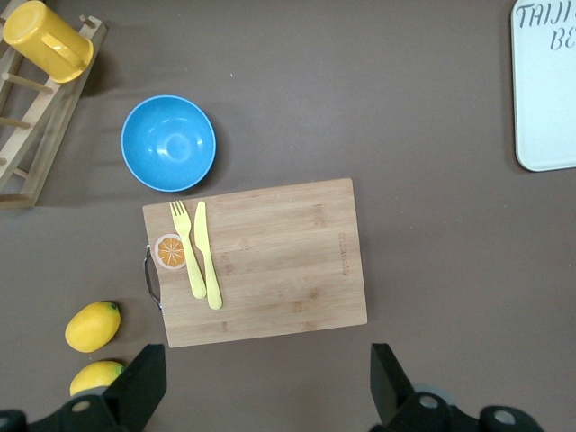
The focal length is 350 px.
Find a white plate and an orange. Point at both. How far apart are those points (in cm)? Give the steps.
White plate: at (543, 26), depth ~ 52.1 cm
Orange: at (168, 249), depth ~ 54.6 cm
Gap in the image plane ~ 66.3 cm
Depth gap = 54.6 - 52.1 = 2.5 cm
Total distance = sqrt(gap in the image plane**2 + depth gap**2) = sqrt(66.3**2 + 2.5**2) = 66.3 cm
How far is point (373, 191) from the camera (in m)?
0.55
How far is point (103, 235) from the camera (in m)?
0.56
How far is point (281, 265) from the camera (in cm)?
55.3
